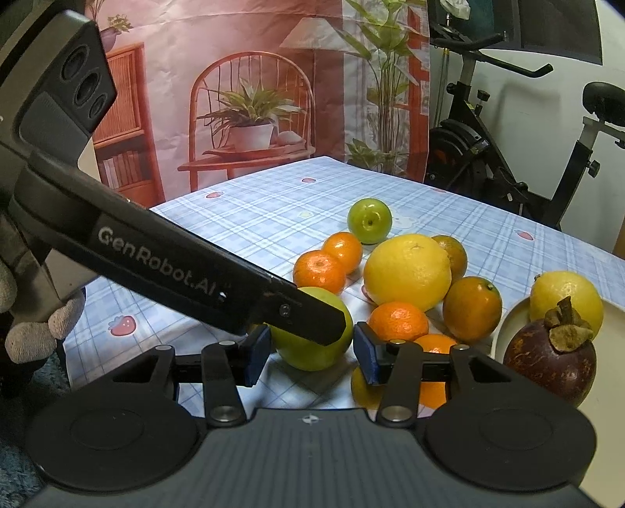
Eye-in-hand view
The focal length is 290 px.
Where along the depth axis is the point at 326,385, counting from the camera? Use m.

0.158 meters.

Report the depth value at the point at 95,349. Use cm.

17.6 centimeters.

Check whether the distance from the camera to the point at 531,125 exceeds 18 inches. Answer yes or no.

Yes.

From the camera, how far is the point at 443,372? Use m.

0.084 meters.

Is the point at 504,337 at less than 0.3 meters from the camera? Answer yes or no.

Yes.

